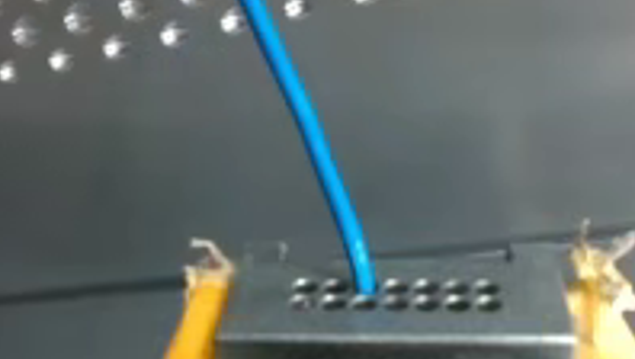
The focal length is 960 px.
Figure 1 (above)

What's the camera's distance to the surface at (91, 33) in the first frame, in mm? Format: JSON {"estimate_mm": 288}
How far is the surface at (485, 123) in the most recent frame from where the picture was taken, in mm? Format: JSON {"estimate_mm": 242}
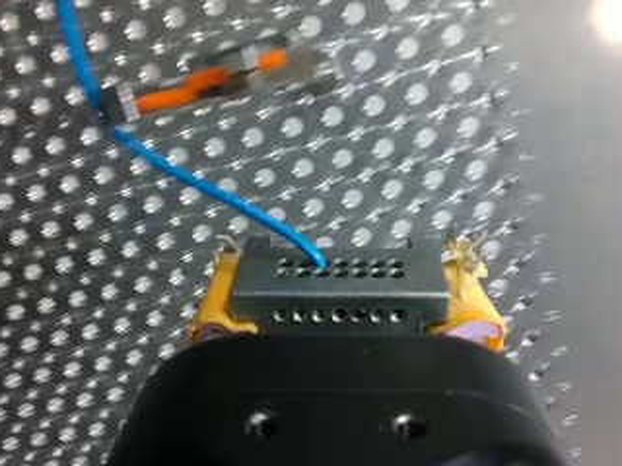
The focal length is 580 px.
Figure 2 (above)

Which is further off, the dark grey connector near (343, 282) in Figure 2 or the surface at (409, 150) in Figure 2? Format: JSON {"estimate": "surface at (409, 150) in Figure 2"}
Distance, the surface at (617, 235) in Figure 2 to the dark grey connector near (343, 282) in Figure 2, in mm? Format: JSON {"estimate_mm": 206}
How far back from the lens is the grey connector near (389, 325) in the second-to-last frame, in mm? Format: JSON {"estimate_mm": 115}
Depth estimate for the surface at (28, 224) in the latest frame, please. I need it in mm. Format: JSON {"estimate_mm": 321}
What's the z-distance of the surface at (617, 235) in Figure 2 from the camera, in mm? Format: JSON {"estimate_mm": 270}
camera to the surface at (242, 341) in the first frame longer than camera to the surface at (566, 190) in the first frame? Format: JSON {"estimate": false}
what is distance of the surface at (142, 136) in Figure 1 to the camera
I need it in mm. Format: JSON {"estimate_mm": 287}
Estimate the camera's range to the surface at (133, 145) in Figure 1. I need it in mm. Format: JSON {"estimate_mm": 290}
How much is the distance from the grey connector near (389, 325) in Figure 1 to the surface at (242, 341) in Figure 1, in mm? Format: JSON {"estimate_mm": 18}
